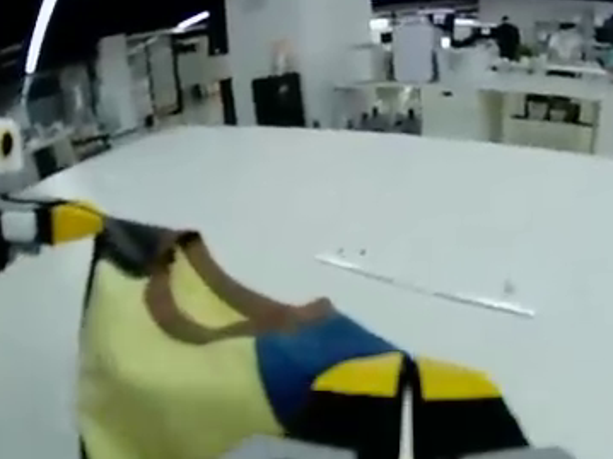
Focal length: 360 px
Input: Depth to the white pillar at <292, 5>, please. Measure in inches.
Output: 96.7 inches
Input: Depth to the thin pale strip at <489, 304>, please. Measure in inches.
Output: 13.6 inches
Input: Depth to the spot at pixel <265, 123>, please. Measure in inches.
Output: 110.7 inches
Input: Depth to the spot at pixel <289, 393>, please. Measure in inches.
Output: 5.1 inches
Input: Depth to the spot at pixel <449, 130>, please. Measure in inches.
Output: 83.8 inches
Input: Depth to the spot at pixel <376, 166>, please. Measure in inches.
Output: 31.3 inches
